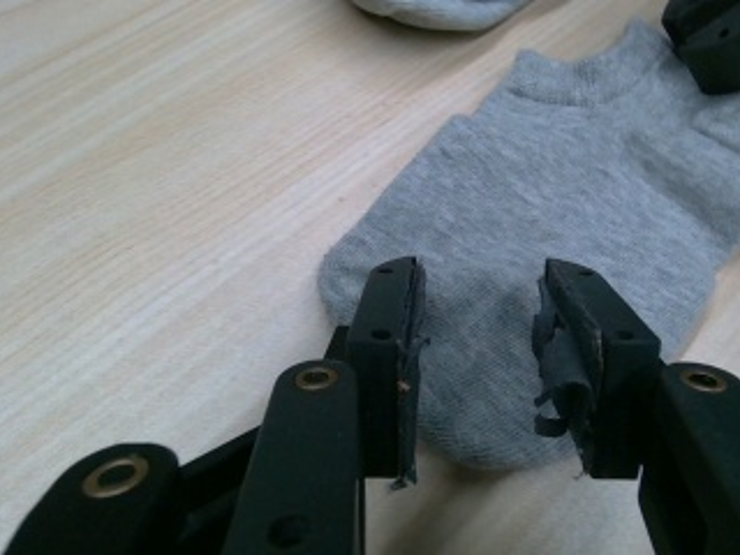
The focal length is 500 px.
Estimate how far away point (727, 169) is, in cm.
13.8
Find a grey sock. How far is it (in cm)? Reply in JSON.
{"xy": [613, 172], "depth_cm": 14.0}
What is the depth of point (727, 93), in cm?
15.1
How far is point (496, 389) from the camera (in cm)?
9.6
